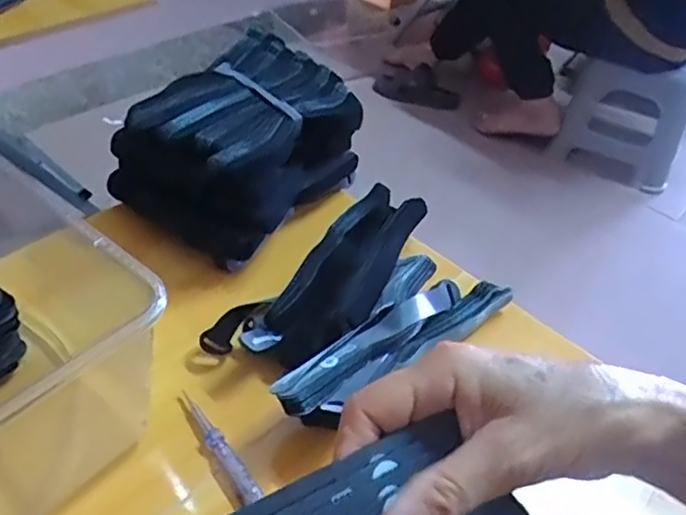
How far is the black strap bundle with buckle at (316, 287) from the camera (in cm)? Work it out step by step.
Opposite edges: (204, 351), (390, 191)
Actual size ≈ 20.9 cm
Apparent size = √((390 − 204)² + (351 − 191)²) = 245 px
Focal length ≈ 620 px
Depth = focal length × actual size ÷ apparent size = 620 × 20.9 ÷ 245 = 52.9 cm
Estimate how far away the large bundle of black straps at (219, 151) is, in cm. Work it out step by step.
Opposite edges: (146, 218), (335, 73)
Actual size ≈ 23.3 cm
Apparent size = √((335 − 146)² + (218 − 73)²) = 238 px
Depth = focal length × actual size ÷ apparent size = 620 × 23.3 ÷ 238 = 60.7 cm
